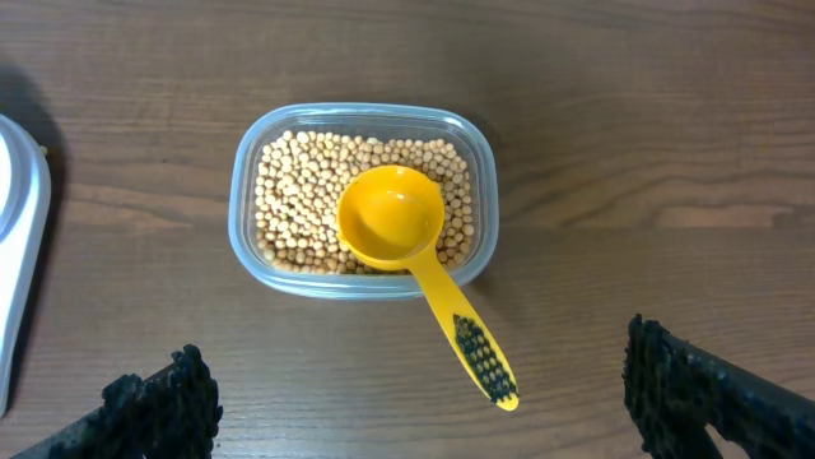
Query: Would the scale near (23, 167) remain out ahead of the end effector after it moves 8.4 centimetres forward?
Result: Yes.
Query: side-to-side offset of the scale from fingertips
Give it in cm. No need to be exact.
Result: Left: 26 centimetres.
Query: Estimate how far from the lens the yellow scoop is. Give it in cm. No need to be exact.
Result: 27 centimetres.
